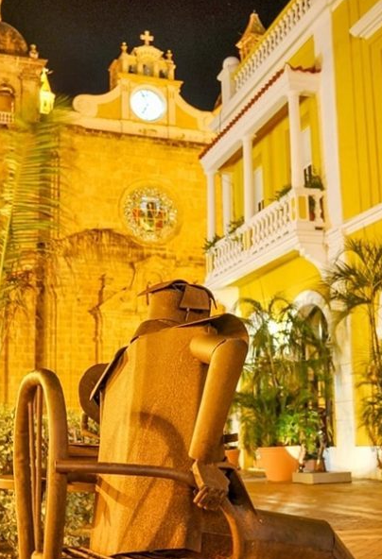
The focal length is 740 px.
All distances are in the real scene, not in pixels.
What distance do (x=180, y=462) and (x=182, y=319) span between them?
1.35 feet

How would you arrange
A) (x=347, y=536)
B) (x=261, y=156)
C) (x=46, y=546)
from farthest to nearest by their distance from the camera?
(x=261, y=156) > (x=347, y=536) > (x=46, y=546)

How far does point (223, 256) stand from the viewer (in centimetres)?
1726

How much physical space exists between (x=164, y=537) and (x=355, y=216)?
38.4 feet

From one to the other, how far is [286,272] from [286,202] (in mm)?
1756

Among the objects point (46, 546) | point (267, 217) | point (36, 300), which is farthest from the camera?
point (36, 300)

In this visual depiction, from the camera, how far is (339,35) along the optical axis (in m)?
14.2

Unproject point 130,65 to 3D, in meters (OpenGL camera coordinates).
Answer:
(-2.54, 8.77, -31.10)

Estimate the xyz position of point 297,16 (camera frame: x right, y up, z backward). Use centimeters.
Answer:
(217, 539, -1582)

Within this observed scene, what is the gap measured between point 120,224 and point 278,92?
15231 mm

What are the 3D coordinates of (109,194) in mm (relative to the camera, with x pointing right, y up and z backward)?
(-3231, 3345, -29239)

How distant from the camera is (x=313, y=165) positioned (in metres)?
14.9

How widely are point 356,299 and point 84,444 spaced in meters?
8.82

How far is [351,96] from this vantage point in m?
13.7

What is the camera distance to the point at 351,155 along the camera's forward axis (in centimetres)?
1352

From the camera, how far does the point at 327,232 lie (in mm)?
13743

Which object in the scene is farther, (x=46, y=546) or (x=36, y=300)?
(x=36, y=300)

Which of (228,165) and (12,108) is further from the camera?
(12,108)

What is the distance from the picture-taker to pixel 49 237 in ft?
25.5

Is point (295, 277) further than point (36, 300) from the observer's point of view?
No

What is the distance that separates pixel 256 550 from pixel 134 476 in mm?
382

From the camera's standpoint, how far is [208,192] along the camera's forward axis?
1903 centimetres

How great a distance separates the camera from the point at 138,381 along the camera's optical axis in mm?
1929
